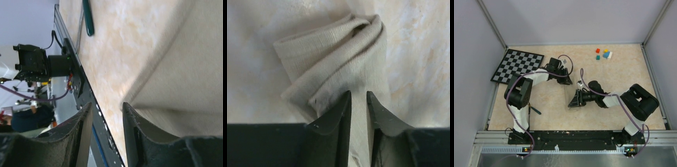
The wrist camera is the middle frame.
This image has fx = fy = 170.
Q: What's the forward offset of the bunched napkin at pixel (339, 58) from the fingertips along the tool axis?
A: about 1.0 centimeters
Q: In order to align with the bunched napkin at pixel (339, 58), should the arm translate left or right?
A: left
